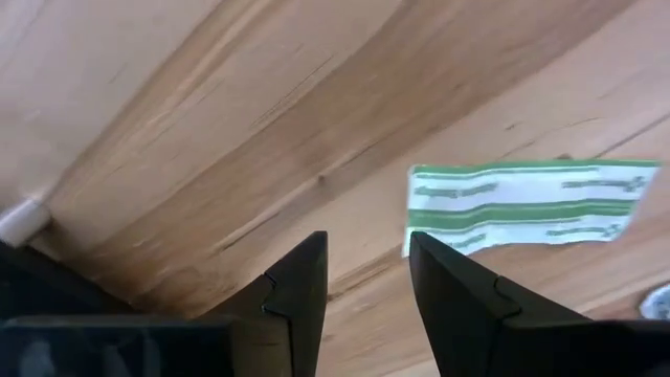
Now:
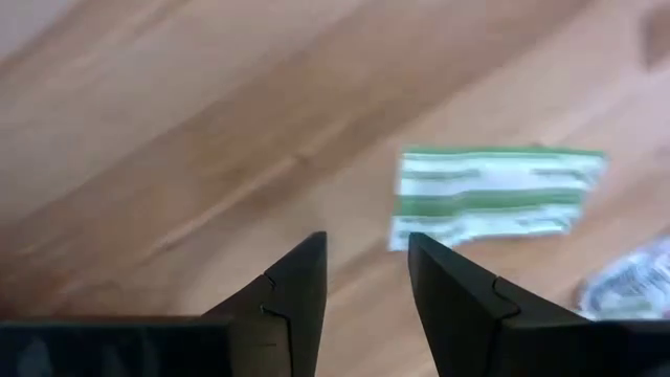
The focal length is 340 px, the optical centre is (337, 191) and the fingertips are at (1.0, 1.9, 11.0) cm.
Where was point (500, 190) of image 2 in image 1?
[526, 203]
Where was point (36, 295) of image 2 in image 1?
[145, 275]
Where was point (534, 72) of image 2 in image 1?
[553, 88]
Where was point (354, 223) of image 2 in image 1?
[371, 234]
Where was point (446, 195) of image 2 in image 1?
[462, 209]
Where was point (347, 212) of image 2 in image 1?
[364, 223]
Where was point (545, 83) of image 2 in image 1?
[569, 97]
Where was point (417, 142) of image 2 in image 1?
[426, 163]
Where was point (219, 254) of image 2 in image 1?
[263, 253]
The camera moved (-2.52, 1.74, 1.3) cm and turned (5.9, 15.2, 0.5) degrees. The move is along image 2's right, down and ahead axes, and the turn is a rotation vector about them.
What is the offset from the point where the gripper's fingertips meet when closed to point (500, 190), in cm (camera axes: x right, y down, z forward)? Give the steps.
In image 1: (526, 203)
Lens distortion: small
Without the rotation = (526, 203) rotated by (-5.9, -15.2, -0.5) degrees = (422, 234)
Disparity in x = 422 − 500 = -78 px
Pixels from centre = 422 − 337 = 85 px
Depth = (focal length × move right − pixels from centre × move ahead) / disparity = (340 × (-2.52) − 85 × 1.3) / (-78) = (-856.8 − 110.5) / (-78) = -967.3 / (-78) = 12.4 cm
Right of the camera = (x − centre x) × depth / focal length = (500 − 337) × 12.4 / 340 = 5.9 cm
Down from the camera = (y − centre y) × depth / focal length = (190 − 191) × 12.4 / 340 = 0.0 cm
Offset = (right, down, depth) − fingertips = (5.9, 0.0, 12.4) − (1.0, 1.9, 11.0) = (4.9, -1.9, 1.4) cm
Would closing now pinch that exact spot? no
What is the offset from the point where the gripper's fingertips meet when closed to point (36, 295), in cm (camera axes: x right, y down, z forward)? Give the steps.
In image 1: (145, 275)
Lens distortion: small
Without the rotation = (145, 275) rotated by (-5.9, -15.2, -0.5) degrees = (-9, 340)
Disparity in x = -9 − 36 = -45 px
Pixels from centre = -9 − 337 = -346 px
Depth = (focal length × move right − pixels from centre × move ahead) / disparity = (340 × (-2.52) − (-346) × 1.3) / (-45) = (-856.8 − (-449.8)) / (-45) = -407 / (-45) = 9.0 cm
Right of the camera = (x − centre x) × depth / focal length = (36 − 337) × 9.0 / 340 = -8.0 cm
Down from the camera = (y − centre y) × depth / focal length = (295 − 191) × 9.0 / 340 = 2.8 cm
Offset = (right, down, depth) − fingertips = (-8.0, 2.8, 9.0) − (1.0, 1.9, 11.0) = (-9.0, 0.9, -2.0) cm
Would closing now pinch that exact spot? no
